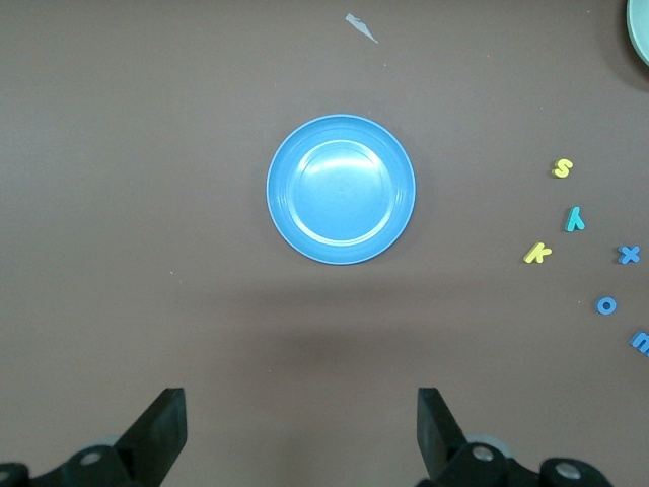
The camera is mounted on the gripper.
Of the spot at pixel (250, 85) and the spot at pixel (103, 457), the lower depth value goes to the spot at pixel (103, 457).
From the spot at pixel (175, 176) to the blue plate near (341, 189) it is 232 mm.
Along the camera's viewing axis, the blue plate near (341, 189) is 537 mm out.
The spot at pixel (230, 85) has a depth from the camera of 531 mm.
